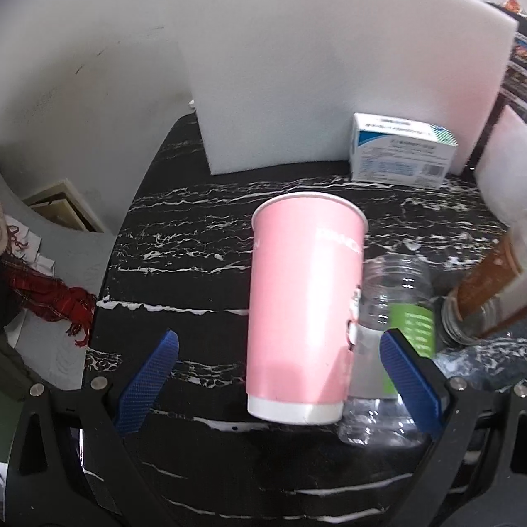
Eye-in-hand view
Can you measure the green label @ (415,324) to the pink paper cup @ (306,303)? The direct distance between the green label and the pink paper cup works out to 7.0 cm.
Can you measure the black marble table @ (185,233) to the white foam board @ (343,79)? The direct distance between the black marble table and the white foam board works out to 23.5 cm.
teleop here, will the pink paper cup fit between the pads at 3 cm open? nope
Which of the two, the pink paper cup or the black marble table, is further from the camera? Comparing how far the pink paper cup and the black marble table are from the camera, the farther is the black marble table.
Estimate how far from the lens the white foam board is. The picture puts the white foam board at a depth of 21.3 cm.
Now determine: the green label or the blue-white box, which is farther from the camera? Comparing how far the green label and the blue-white box are from the camera, the farther is the blue-white box.
